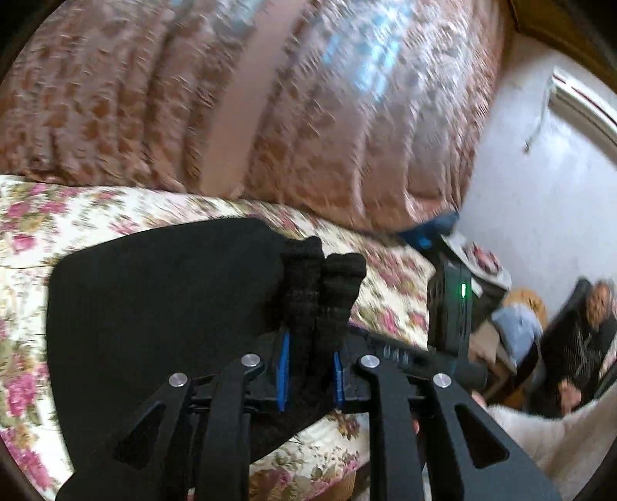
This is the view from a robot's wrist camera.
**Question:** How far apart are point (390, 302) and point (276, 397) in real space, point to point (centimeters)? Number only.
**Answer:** 50.5

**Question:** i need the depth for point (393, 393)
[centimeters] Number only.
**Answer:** 6.1

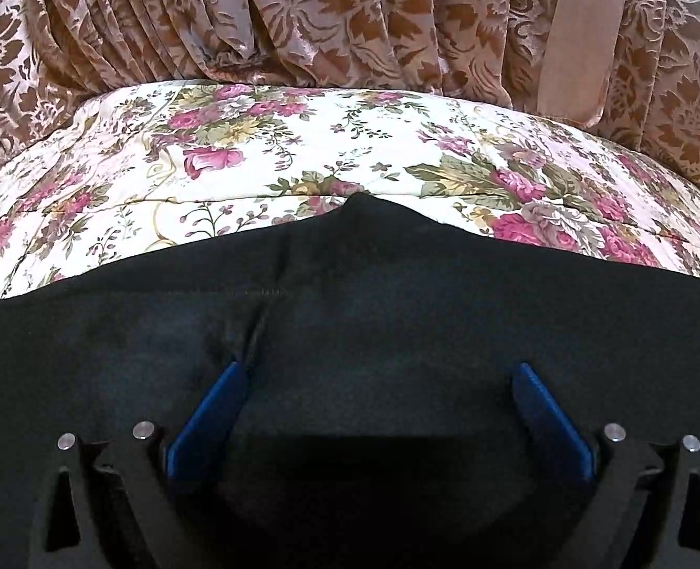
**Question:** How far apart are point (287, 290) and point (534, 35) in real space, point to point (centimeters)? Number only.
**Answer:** 49.4

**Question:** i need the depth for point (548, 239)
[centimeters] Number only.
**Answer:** 17.9

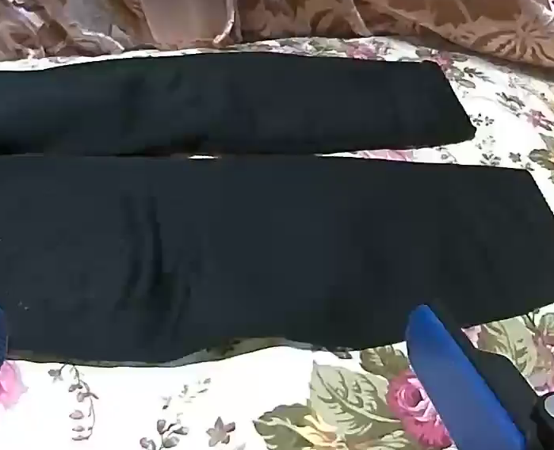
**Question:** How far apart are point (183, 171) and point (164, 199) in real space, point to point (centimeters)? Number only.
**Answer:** 3.3

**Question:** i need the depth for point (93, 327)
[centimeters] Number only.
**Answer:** 26.2

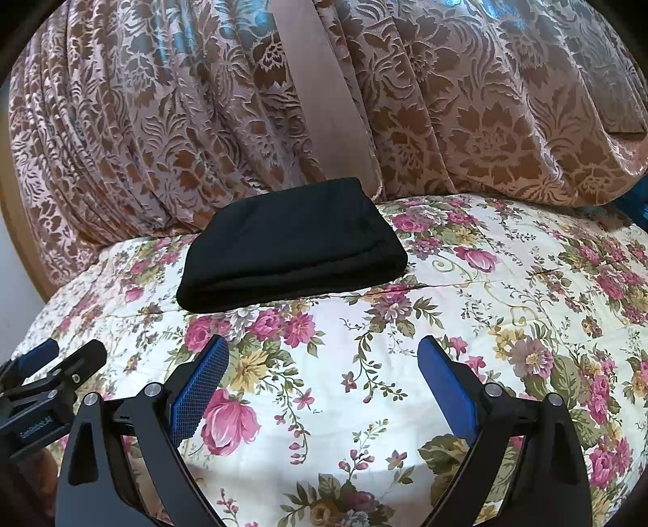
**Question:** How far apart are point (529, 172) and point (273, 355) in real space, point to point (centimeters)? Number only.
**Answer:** 53.3

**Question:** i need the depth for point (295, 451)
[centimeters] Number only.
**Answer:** 15.1

